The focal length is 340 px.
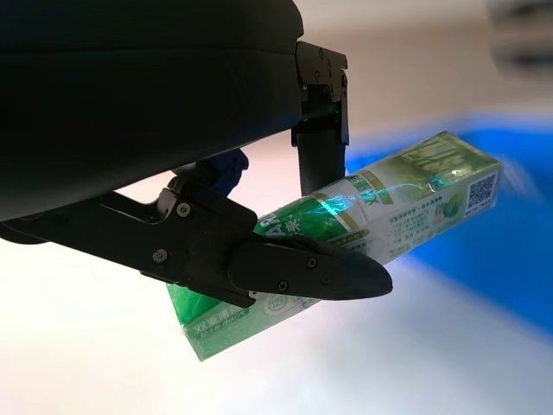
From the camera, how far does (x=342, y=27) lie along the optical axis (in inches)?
22.82

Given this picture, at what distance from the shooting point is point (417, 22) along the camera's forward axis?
59.9cm

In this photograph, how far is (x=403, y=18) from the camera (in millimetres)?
592

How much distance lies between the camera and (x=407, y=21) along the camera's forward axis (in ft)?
1.951
